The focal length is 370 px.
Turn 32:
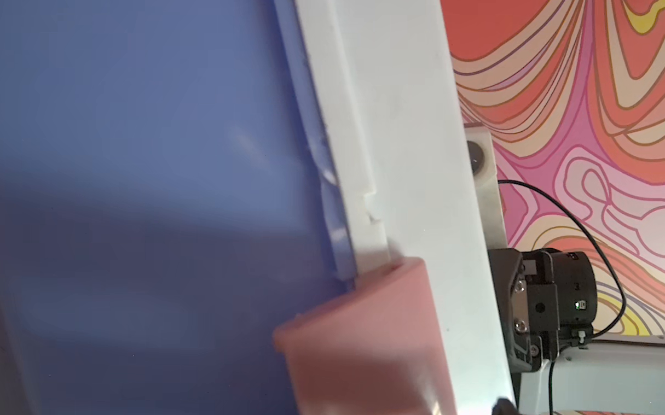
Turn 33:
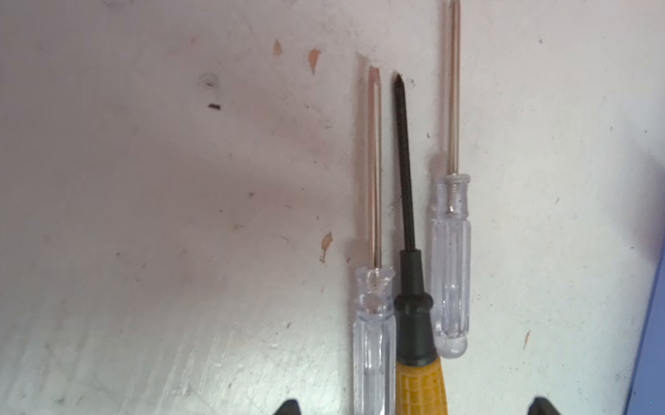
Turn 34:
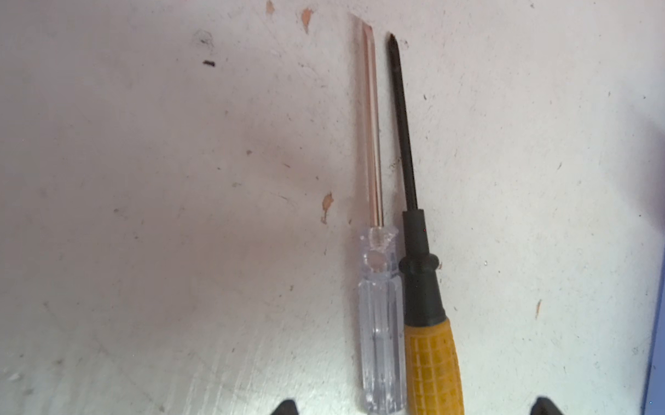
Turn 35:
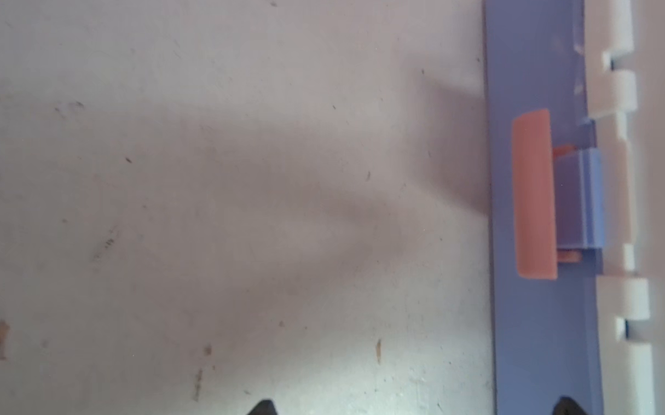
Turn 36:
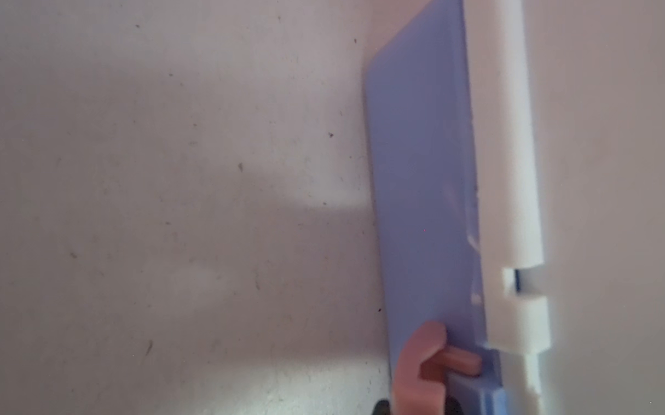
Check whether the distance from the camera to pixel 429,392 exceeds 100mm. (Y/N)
N
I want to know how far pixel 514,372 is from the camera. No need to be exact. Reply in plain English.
Estimated at 71mm.
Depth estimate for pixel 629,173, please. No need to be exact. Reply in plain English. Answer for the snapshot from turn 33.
It's roughly 195mm from the lens.
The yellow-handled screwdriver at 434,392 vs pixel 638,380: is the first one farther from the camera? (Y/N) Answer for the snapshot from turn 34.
N
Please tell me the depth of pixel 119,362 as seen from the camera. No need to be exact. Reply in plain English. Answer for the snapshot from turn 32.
I'd estimate 84mm.
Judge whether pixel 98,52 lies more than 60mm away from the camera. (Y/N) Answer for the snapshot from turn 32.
Y
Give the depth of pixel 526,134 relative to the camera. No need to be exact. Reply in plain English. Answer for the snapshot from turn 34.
169mm or so.
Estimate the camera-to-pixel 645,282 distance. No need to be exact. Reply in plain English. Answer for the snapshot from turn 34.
Pixel 645,282 sits about 198mm away.
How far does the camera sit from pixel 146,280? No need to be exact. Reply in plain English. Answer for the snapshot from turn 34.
Roughly 127mm.
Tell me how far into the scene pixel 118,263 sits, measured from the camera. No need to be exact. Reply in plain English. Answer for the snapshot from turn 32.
I'd say 83mm.
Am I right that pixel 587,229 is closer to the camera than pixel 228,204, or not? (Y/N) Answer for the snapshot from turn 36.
Y
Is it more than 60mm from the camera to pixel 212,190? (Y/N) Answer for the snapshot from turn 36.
Y
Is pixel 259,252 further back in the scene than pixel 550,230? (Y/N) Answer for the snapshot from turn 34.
N
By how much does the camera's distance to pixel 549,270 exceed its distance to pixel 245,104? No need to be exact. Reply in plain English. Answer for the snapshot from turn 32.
Pixel 549,270 is 130mm farther back.
